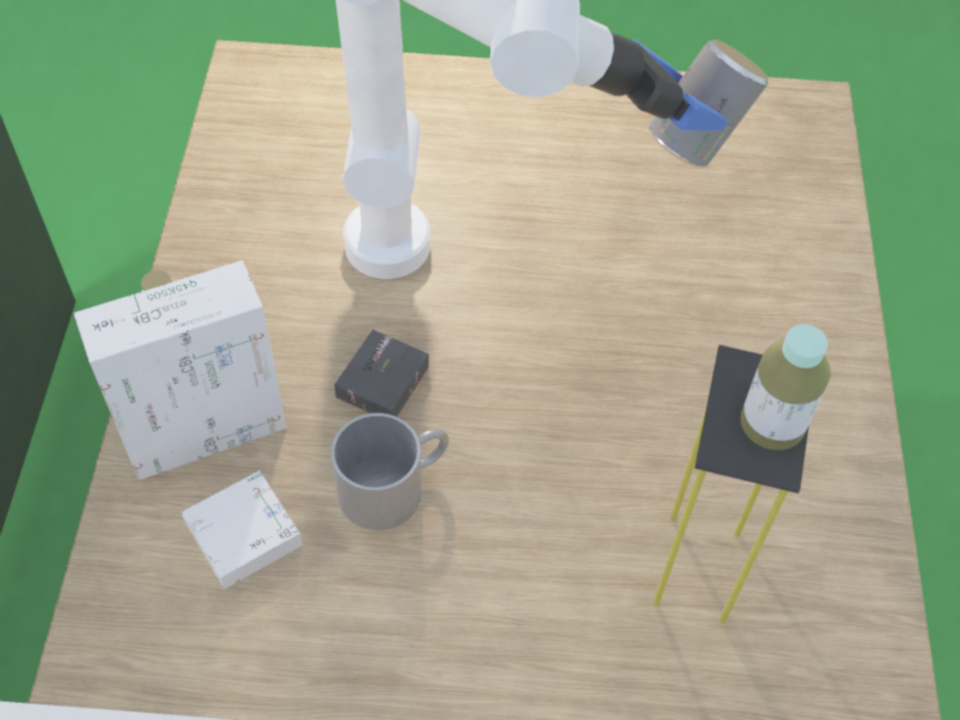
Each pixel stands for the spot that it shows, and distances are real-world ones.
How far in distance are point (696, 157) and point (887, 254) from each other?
1.194 metres

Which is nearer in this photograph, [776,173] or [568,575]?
[568,575]

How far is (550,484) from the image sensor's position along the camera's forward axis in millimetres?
1291

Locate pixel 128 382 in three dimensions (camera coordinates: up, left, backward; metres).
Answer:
(-0.021, 0.327, -1.149)

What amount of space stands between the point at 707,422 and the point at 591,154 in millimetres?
648

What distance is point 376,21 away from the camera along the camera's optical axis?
115.4 centimetres

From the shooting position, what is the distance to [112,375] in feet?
3.711

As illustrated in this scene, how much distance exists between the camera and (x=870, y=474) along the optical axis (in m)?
1.308

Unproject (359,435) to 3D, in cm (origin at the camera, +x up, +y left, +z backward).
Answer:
(-7.7, 12.2, -125.5)

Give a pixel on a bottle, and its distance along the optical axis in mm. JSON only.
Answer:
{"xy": [787, 389], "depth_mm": 918}

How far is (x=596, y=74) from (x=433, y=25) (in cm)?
160.0

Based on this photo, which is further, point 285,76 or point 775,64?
point 775,64

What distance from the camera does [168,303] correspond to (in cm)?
114.3

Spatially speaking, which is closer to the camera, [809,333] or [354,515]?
[809,333]

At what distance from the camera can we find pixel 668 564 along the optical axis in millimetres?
1140

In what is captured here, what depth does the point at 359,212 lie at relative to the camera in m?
1.452

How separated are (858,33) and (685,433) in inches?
65.20

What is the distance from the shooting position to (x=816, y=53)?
262.4 centimetres

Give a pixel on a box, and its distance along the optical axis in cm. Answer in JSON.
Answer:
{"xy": [185, 368], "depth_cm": 116.8}
